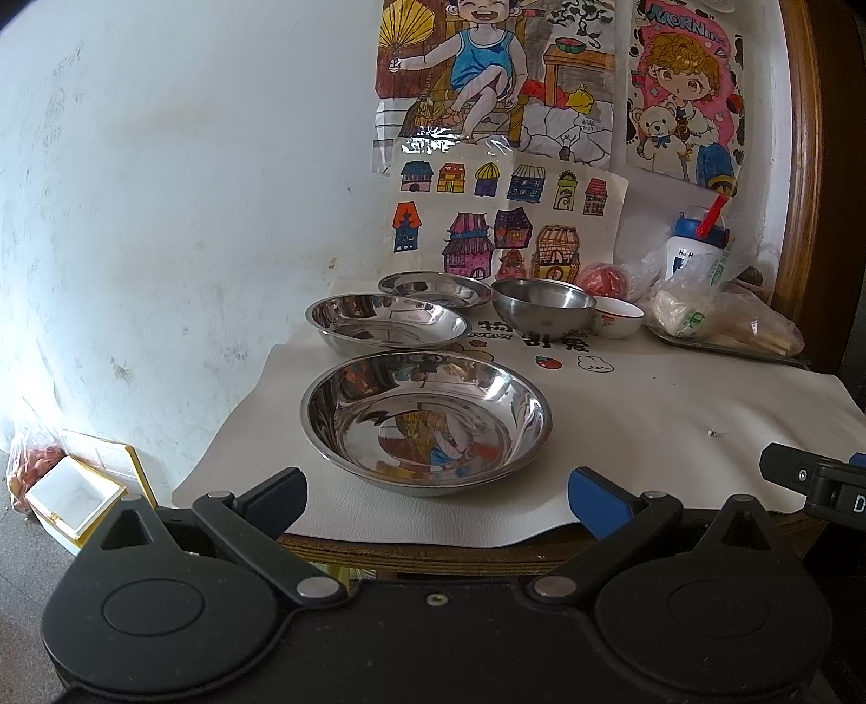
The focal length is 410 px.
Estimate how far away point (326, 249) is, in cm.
61.2
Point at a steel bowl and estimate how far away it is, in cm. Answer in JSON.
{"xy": [543, 307], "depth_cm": 40.4}
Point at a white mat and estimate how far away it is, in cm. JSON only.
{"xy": [677, 428], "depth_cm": 29.6}
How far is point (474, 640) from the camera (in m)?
0.048
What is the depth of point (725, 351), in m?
0.449
